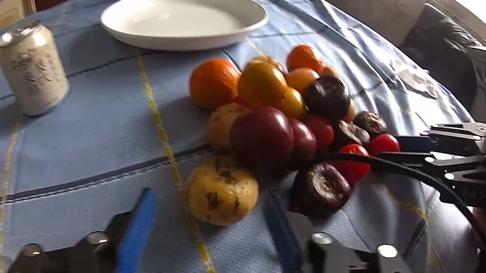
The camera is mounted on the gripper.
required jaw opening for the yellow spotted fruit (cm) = 4.2
